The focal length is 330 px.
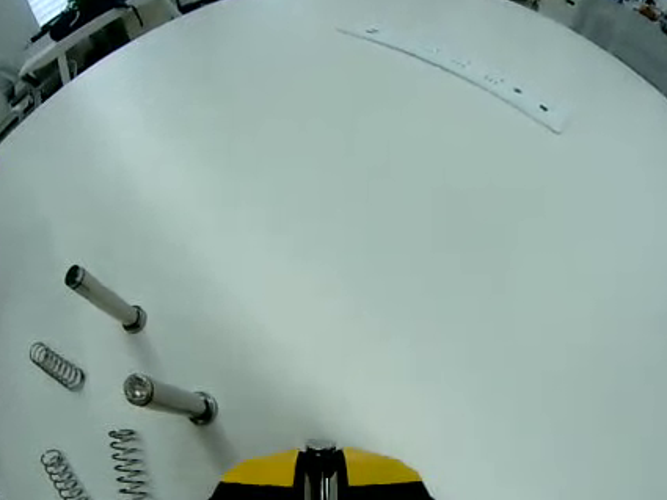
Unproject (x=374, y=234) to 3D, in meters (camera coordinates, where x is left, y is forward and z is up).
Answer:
(-0.024, 0.192, 0.009)

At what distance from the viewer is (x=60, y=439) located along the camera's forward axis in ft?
0.41

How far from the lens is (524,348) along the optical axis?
0.15 metres

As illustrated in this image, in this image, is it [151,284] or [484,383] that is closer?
[484,383]

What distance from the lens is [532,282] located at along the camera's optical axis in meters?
0.17

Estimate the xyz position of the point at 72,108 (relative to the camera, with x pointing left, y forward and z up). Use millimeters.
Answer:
(400, 365, 242)

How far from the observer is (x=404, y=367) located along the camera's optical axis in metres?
0.15

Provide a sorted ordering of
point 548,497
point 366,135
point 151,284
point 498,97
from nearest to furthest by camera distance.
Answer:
point 548,497, point 151,284, point 366,135, point 498,97

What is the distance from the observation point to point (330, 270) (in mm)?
180

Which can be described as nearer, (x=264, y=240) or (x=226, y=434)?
(x=226, y=434)

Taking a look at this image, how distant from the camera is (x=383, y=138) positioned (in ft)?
0.79

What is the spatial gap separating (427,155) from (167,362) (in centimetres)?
21.7

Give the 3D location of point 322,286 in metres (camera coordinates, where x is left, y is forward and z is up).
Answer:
(0.006, 0.175, -0.019)

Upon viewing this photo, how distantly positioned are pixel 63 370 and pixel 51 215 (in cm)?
17.7

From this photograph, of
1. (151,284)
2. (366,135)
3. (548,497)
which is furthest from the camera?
(366,135)

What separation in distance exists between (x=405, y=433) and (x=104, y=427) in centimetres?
16.6

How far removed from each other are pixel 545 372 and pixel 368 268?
0.377 ft

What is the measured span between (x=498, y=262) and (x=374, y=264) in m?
0.07

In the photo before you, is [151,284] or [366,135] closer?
[151,284]

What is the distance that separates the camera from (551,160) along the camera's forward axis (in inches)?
9.01

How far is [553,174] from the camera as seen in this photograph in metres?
0.22

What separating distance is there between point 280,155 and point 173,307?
0.13m

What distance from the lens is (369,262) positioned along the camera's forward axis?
182 mm
